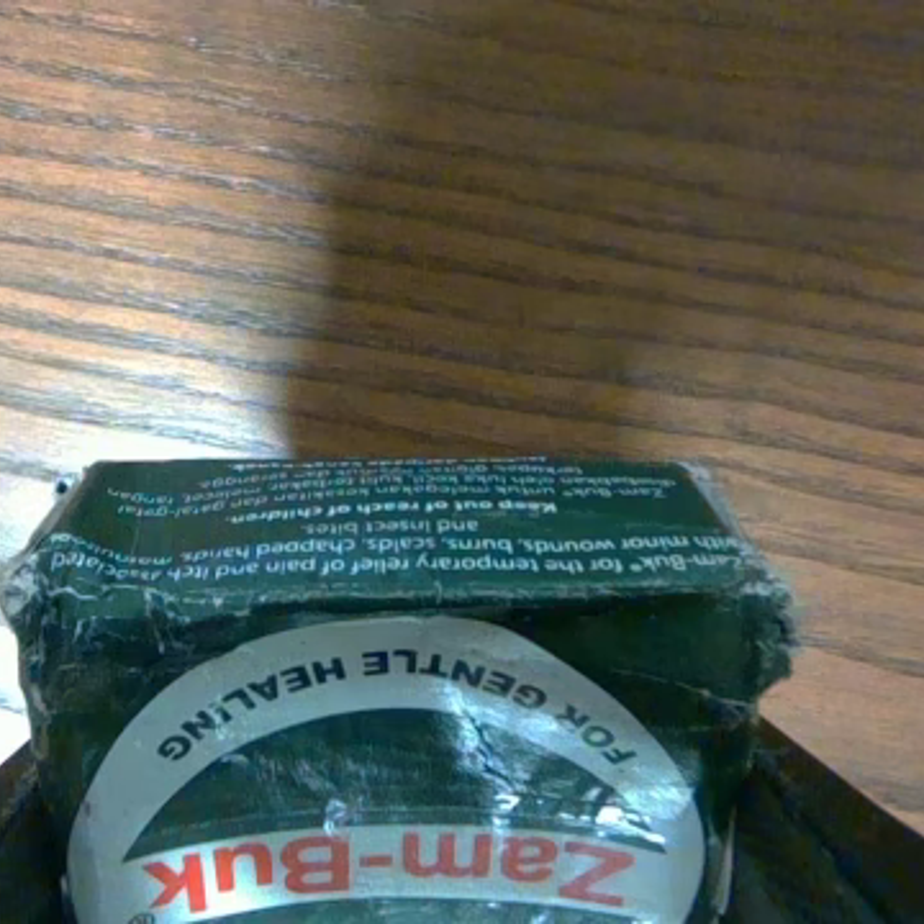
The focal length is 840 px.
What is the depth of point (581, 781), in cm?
6.7
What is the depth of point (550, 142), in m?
0.127
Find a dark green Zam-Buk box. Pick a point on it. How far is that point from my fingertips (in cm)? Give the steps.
Where the fingertips would meet: at (360, 764), depth ≈ 9.5 cm
Dark green Zam-Buk box: at (401, 671), depth ≈ 6.5 cm
Ahead = object depth - fingertip depth = 6.5 - 9.5 = -3.0 cm
Right of the fingertips ≈ 0.3 cm
Down from the fingertips ≈ -1.8 cm
Straight-line distance = √(ahead² + right² + down²) = √((-3.0)² + 0.3² + (-1.8)²) = 3.5 cm
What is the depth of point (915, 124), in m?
0.124
